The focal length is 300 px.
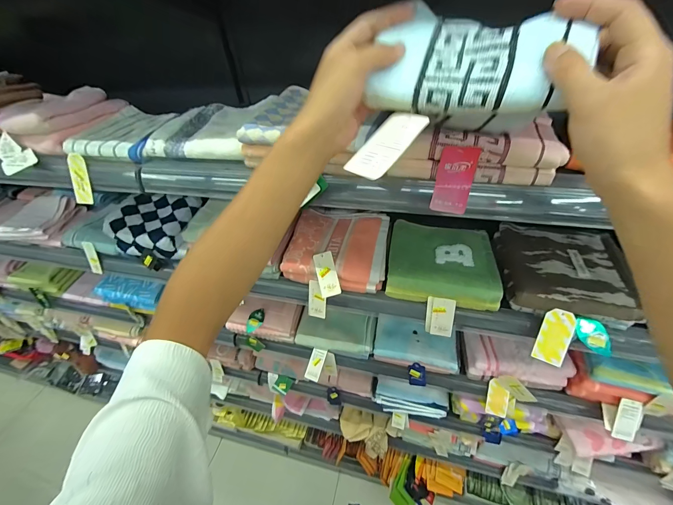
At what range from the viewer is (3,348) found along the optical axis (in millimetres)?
1690

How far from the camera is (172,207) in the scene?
651 mm

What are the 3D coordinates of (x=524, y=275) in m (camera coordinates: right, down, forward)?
(0.307, 0.037, 0.485)

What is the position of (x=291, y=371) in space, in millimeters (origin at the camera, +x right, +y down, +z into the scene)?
(-141, 375, 936)

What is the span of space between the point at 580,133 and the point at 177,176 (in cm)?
53.0

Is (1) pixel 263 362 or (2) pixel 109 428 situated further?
(1) pixel 263 362

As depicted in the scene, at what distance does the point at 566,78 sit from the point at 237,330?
0.80 m

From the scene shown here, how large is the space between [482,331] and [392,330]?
20.0cm

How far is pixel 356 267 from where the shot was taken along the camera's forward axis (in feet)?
1.79

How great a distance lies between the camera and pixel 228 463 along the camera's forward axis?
1.32 m

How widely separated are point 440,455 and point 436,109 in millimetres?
1156

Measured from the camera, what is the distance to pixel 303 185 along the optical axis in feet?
0.95

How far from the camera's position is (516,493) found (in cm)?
110.2

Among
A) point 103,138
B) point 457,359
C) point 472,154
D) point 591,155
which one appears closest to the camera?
point 591,155

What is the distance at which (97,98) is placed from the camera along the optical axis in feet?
1.85

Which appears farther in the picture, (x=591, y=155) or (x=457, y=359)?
(x=457, y=359)

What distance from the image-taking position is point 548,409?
68.1cm

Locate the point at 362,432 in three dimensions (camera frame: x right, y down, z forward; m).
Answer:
(0.092, 0.646, 1.069)

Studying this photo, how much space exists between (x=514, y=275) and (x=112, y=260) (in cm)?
86.9

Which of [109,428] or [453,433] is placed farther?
[453,433]

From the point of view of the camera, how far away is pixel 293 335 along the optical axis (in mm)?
751

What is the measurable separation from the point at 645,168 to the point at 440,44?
18.2cm

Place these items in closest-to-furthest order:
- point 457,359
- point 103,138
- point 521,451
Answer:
point 103,138, point 457,359, point 521,451
